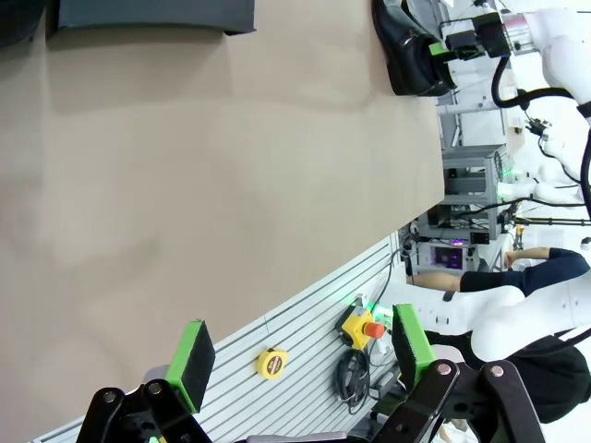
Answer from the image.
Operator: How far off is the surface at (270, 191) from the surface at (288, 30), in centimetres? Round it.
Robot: about 25 centimetres
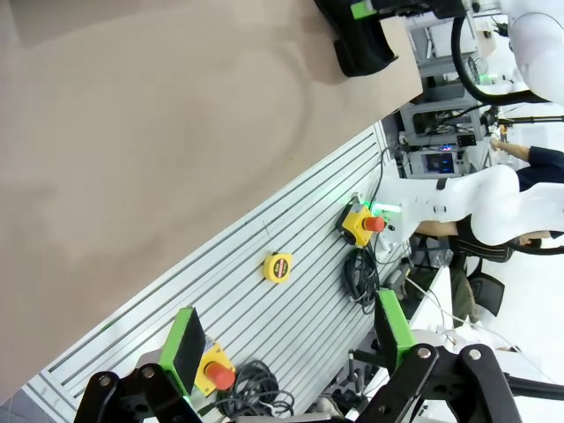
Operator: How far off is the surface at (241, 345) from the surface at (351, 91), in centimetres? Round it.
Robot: about 54 centimetres
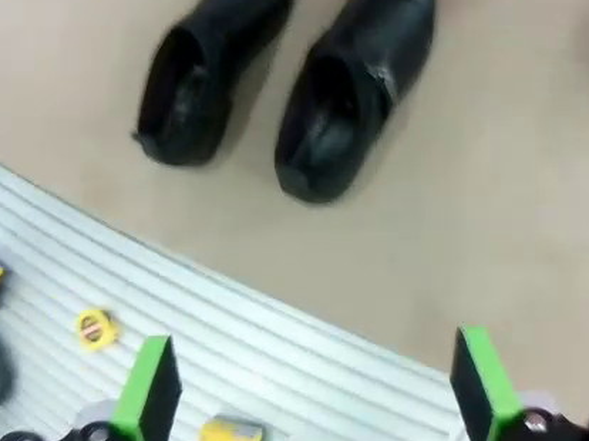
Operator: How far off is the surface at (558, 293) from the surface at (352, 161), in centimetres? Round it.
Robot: about 23 centimetres
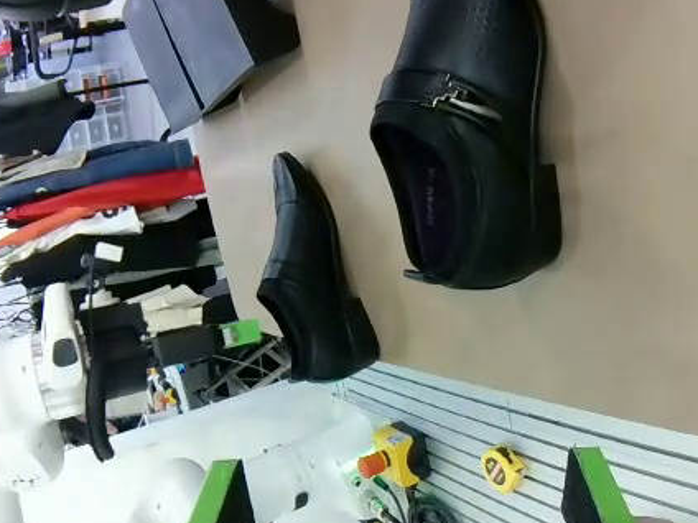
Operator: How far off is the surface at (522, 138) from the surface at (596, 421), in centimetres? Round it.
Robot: about 36 centimetres
